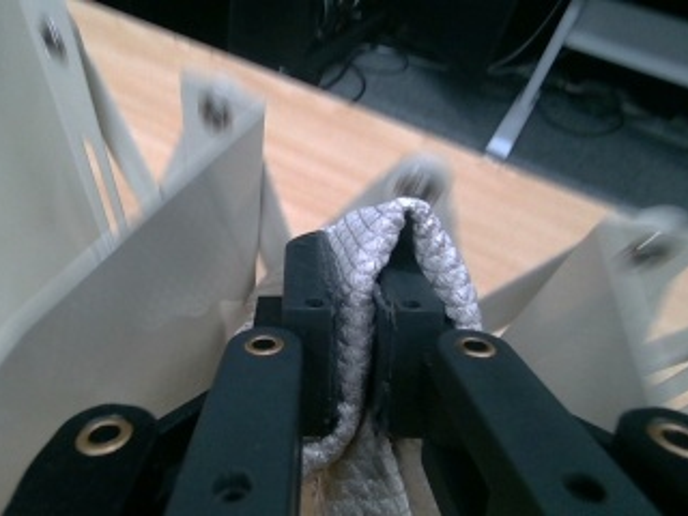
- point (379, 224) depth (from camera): 94 mm
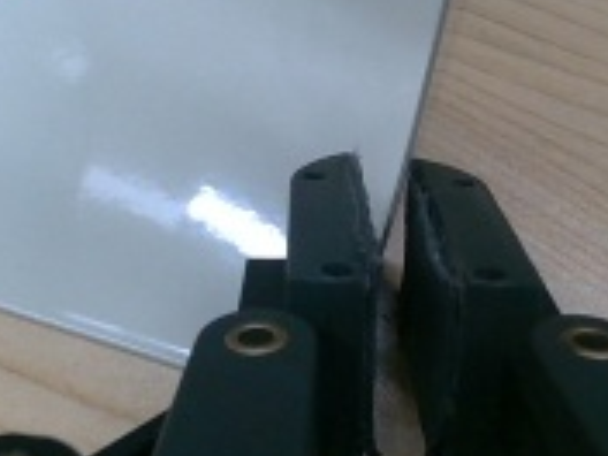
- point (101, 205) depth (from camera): 120 mm
